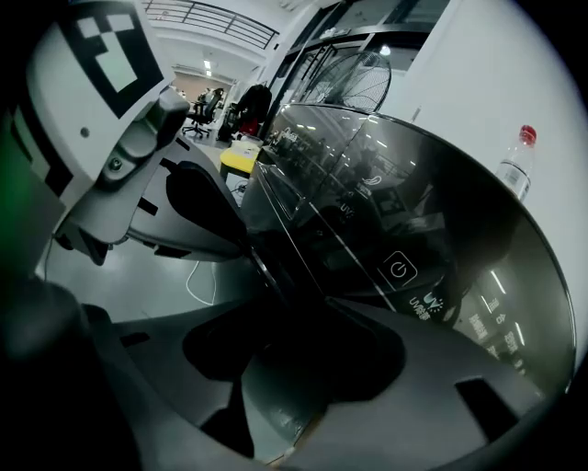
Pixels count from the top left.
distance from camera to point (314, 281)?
The camera is 12.1 cm from point (314, 281).
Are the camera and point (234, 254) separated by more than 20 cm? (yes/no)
no
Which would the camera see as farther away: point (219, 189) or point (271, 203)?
Point (271, 203), it's more distant.
